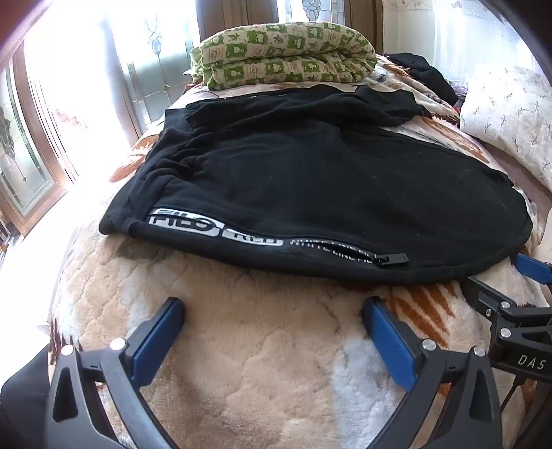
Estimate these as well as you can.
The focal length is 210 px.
Prompt: Which lies at the greater depth: the point at 160,398 or the point at 148,152? Tell me briefly.
Response: The point at 148,152 is further away.

Prompt: Find the depth of the point at 336,208. Tell me briefly.
Response: I'd estimate 13.9 cm.

Prompt: Tell me how far into the scene the point at 300,390 sits, measured from the camera. Tell me briefly.
Response: Roughly 7.4 cm from the viewpoint.

Prompt: If you measured straight from the point at 336,208 to the point at 277,357 with a ruler, what would you get? Tell me briefly.
Response: Estimated: 10.1 cm.

Prompt: Measure the point at 148,152 to the point at 300,390, straight line. Tell me briefly.
Response: I get 29.8 cm.

Prompt: Where along the depth axis is the point at 372,283, counting from the camera? Tell me briefly.
Response: Estimated at 10.0 cm.

Prompt: Less than 4 cm between the lens and the point at 307,312? (yes/no)
Response: no

Prompt: please estimate depth for the point at 277,357
Tell me briefly.
Response: The point at 277,357 sits about 8.5 cm away.

